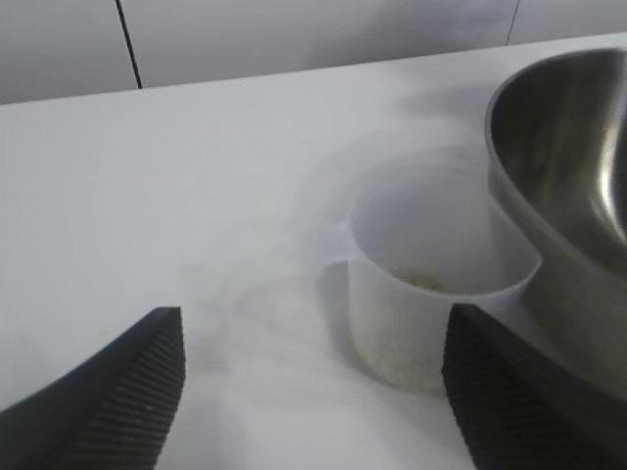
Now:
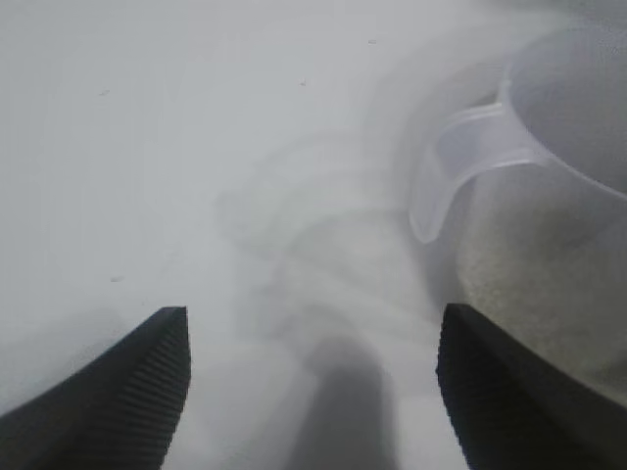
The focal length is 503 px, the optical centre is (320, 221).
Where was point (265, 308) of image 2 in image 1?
[210, 353]
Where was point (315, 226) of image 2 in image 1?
[251, 291]
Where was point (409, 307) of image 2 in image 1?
[315, 350]
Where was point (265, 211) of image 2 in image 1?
[215, 280]
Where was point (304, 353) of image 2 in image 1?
[237, 385]
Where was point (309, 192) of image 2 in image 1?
[248, 265]
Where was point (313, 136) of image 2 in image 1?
[254, 221]
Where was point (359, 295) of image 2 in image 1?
[279, 341]
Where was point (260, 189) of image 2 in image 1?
[211, 263]
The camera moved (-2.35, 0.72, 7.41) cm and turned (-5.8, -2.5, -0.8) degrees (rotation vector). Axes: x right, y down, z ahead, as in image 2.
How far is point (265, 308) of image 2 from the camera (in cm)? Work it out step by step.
In image 1: (210, 353)
Lens distortion: small
With the camera's turn undone = (210, 353) rotated by (5.8, 2.5, 0.8) degrees = (233, 298)
Disparity in x = 233 - 265 = -32 px
Pixels from centre = 233 - 320 = -87 px
Depth = (focal length * move right - pixels from centre * move ahead) / disparity = (503 * (-2.35) - (-87) * 7.41) / (-32) = (-1182.05 - (-644.67)) / (-32) = -537.38 / (-32) = 16.8 cm
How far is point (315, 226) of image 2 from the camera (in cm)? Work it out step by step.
In image 1: (251, 291)
Lens distortion: small
With the camera's turn undone = (251, 291) rotated by (5.8, 2.5, 0.8) degrees = (273, 239)
Disparity in x = 273 - 315 = -42 px
Pixels from centre = 273 - 320 = -47 px
Depth = (focal length * move right - pixels from centre * move ahead) / disparity = (503 * (-2.35) - (-47) * 7.41) / (-42) = (-1182.05 - (-348.27)) / (-42) = -833.78 / (-42) = 19.9 cm
